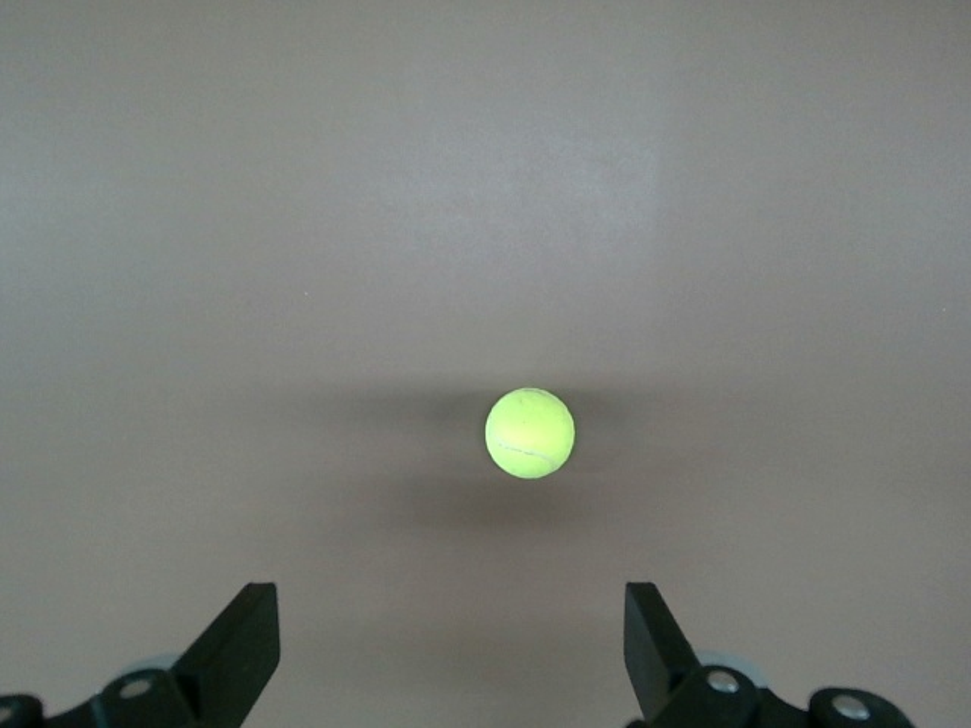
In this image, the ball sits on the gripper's right.
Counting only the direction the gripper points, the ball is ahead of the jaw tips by 9.9in.
